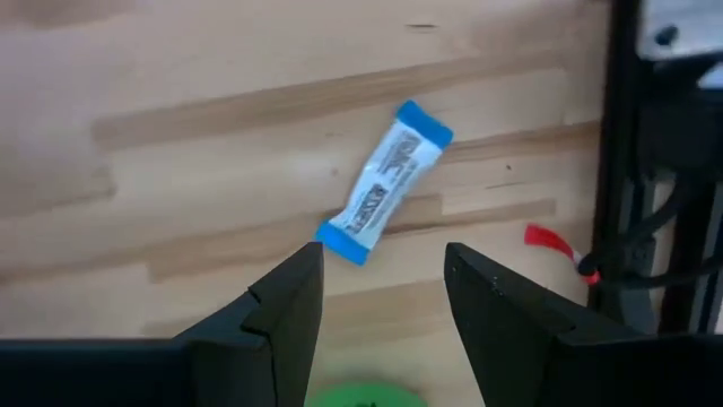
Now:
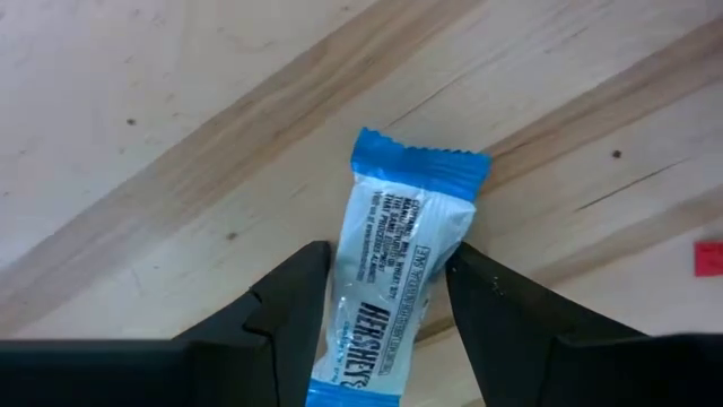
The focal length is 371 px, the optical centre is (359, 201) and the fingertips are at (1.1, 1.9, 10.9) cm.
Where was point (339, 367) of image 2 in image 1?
[350, 215]
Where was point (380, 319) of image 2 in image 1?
[381, 195]
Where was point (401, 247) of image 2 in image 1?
[406, 158]
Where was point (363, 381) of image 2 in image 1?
[357, 229]
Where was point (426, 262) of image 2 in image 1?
[415, 168]
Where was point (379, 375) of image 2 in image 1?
[366, 229]
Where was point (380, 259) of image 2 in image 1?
[393, 162]
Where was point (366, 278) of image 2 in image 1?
[382, 171]
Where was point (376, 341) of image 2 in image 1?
[373, 208]
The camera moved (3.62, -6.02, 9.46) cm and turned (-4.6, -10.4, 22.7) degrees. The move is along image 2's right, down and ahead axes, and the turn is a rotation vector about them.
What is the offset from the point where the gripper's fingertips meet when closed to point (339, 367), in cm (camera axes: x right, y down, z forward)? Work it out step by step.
Match in image 1: (350, 215)
Lens distortion: small
Corrected for the turn = (350, 215) rotated by (4.6, 10.4, -22.7) degrees = (416, 175)
Parallax in y = 175 − 367 = -192 px
Pixels from centre = 175 − 201 = -26 px
Depth = (focal length × move down − pixels from centre × move ahead) / parallax = (371 × (-6.02) − (-26) × 9.46) / (-192) = (-2233.42 − (-245.96)) / (-192) = -1987.46 / (-192) = 10.4 cm
Right of the camera = (x − centre x) × depth / focal length = (339 − 359) × 10.4 / 371 = -0.6 cm
Down from the camera = (y − centre y) × depth / focal length = (367 − 201) × 10.4 / 371 = 4.7 cm
From the fingertips = (right, down, depth) − fingertips = (-0.6, 4.7, 10.4) − (1.1, 1.9, 10.9) = (-1.7, 2.8, -0.5) cm
Between the fingers? no
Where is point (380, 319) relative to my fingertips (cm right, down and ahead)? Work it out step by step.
Match in image 1: (381, 195)
Lens distortion: small
Corrected for the turn = (381, 195) rotated by (4.6, 10.4, -22.7) degrees = (438, 143)
Parallax in y = 143 − 319 = -176 px
Pixels from centre = 143 − 201 = -58 px
Depth = (focal length × move down − pixels from centre × move ahead) / parallax = (371 × (-6.02) − (-58) × 9.46) / (-176) = (-2233.42 − (-548.68)) / (-176) = -1684.74 / (-176) = 9.6 cm
Right of the camera = (x − centre x) × depth / focal length = (380 − 359) × 9.6 / 371 = 0.5 cm
Down from the camera = (y − centre y) × depth / focal length = (319 − 201) × 9.6 / 371 = 3.1 cm
From the fingertips = (right, down, depth) − fingertips = (0.5, 3.1, 9.6) − (1.1, 1.9, 10.9) = (-0.6, 1.2, -1.3) cm
Between the fingers? yes
